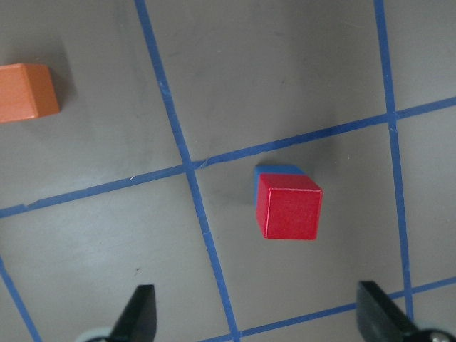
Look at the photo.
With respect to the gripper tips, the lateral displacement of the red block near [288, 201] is 4.0 cm right.
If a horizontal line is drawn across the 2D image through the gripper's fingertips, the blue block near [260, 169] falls above it.
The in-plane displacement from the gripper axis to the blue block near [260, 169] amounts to 2.1 cm right and 3.7 cm up.
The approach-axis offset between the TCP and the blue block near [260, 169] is 20.7 cm.
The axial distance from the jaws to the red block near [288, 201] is 13.1 cm.
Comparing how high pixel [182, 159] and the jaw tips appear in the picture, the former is higher.
